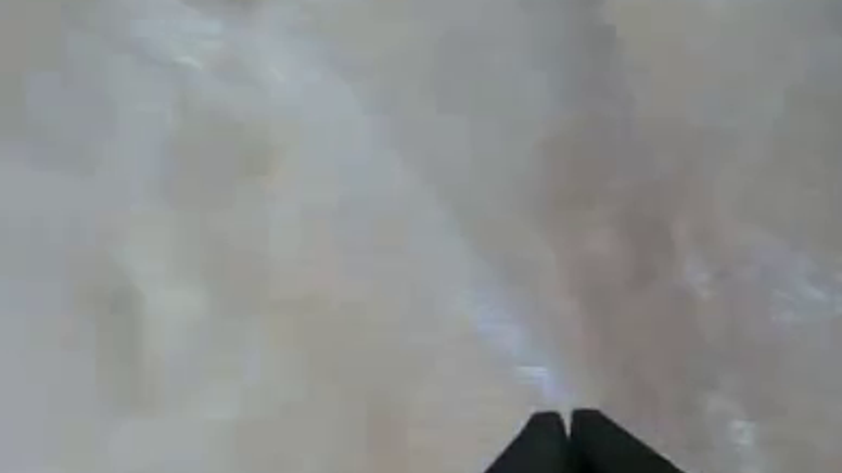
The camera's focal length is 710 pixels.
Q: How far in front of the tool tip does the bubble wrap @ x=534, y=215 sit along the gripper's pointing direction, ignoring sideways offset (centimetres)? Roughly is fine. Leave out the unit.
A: 14
